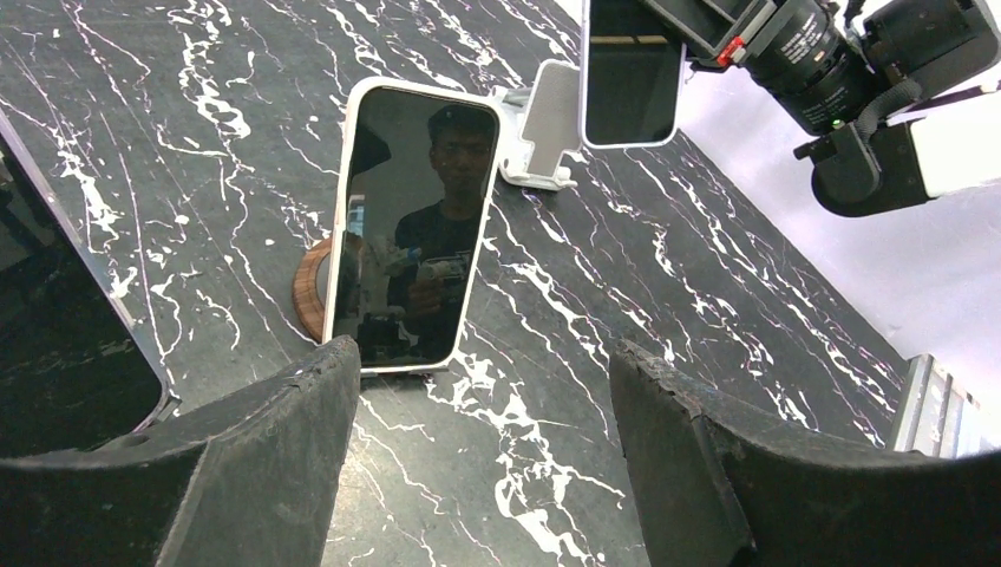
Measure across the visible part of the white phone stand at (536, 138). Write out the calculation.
Real span ≈ 9.2 cm
Edge pixels: (535, 78), (537, 188)
Apparent span = √((537 - 535)² + (188 - 78)²) = 110 px
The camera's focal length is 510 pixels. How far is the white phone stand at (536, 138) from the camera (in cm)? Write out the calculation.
Depth = focal length × real span / apparent span = 510 × 9.2 / 110 = 42.7 cm
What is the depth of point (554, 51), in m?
0.641
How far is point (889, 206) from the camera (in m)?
0.359
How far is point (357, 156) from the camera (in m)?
0.227
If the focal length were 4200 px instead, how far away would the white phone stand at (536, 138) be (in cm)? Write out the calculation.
Depth = focal length × real span / apparent span = 4200 × 9.2 / 110 = 351.3 cm
